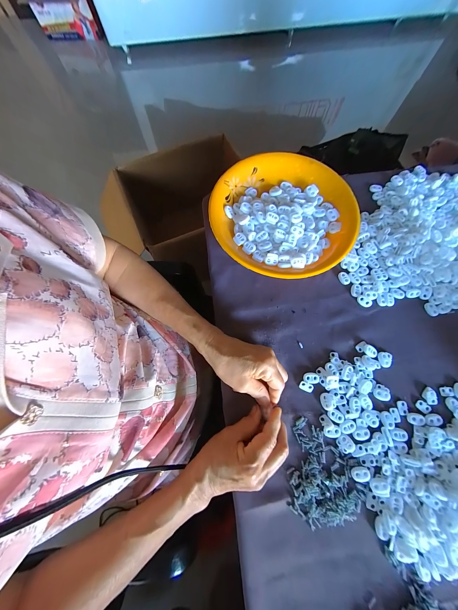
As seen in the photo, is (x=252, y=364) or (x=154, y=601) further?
(x=154, y=601)

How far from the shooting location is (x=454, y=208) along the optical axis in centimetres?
38.9

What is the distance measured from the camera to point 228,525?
2.043 feet

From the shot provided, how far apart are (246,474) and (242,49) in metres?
2.424

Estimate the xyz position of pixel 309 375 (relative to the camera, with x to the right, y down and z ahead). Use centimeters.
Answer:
(11.7, 10.3, 30.7)

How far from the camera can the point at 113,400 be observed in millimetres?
183

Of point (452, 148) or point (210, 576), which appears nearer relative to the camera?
point (210, 576)

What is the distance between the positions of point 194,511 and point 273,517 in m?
0.100

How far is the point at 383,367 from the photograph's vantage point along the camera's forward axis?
313 millimetres

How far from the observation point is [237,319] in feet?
1.090

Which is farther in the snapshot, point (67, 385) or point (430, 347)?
point (430, 347)

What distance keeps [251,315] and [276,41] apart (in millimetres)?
2172

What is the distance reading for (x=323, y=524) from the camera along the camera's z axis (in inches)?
10.20

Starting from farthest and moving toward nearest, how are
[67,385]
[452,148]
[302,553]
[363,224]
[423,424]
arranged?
[452,148]
[363,224]
[423,424]
[302,553]
[67,385]

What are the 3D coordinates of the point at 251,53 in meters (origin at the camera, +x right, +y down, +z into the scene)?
(0.165, -1.851, 1.547)

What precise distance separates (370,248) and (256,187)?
0.755ft

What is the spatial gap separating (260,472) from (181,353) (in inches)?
6.48

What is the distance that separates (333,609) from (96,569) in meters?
0.267

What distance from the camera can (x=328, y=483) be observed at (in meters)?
0.270

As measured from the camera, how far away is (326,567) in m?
0.252

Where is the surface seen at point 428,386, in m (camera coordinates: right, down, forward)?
(0.292, 0.119, 0.308)

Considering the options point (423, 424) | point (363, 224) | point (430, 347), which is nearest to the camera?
point (423, 424)

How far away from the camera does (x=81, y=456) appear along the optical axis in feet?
0.530
